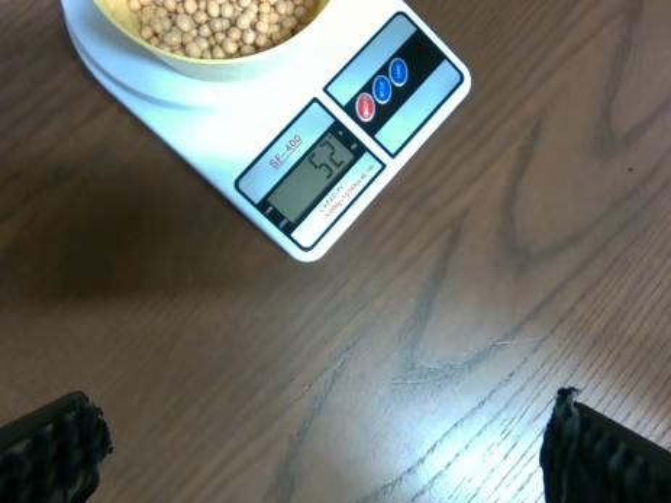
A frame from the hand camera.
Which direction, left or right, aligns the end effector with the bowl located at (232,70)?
left
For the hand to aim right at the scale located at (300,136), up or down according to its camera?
up
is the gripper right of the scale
Yes
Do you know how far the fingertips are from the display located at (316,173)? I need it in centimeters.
18.6
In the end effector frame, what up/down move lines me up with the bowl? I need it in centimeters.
up by 5.5
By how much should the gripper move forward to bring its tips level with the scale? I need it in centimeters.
19.3
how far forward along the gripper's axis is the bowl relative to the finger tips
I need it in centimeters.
17.2
